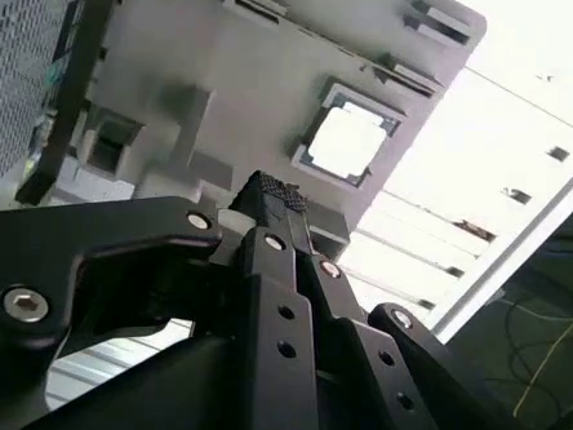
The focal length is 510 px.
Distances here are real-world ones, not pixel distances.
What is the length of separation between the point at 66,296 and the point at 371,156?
305mm

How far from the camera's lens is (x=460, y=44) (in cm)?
31.7

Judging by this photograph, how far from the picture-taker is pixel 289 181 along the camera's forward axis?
38.2 cm

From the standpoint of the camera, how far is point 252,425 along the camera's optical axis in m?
0.07

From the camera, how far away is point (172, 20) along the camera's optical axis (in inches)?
12.71

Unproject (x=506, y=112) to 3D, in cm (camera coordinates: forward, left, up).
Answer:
(37.3, -15.2, 7.1)

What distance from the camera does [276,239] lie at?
127mm

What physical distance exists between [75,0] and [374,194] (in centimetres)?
24.1

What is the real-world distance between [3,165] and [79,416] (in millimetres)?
255

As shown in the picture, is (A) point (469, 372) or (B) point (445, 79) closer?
(A) point (469, 372)

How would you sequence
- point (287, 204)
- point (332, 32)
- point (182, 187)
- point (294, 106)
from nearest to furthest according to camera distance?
point (287, 204), point (182, 187), point (332, 32), point (294, 106)

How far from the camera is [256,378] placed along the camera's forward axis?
7.4cm

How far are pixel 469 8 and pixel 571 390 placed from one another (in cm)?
171.6

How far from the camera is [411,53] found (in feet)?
1.12

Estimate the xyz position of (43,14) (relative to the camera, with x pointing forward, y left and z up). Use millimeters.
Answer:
(238, 117, 97)

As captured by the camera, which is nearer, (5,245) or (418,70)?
(5,245)

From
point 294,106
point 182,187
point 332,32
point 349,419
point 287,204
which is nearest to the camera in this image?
point 349,419

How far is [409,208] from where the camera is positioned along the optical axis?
408 mm

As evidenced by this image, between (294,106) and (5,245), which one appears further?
(294,106)

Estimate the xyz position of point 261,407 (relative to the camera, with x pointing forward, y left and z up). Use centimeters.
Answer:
(6.9, 0.3, -2.6)

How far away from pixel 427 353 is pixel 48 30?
244 millimetres

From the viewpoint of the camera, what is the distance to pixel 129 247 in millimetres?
95

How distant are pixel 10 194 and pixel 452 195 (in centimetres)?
31.6
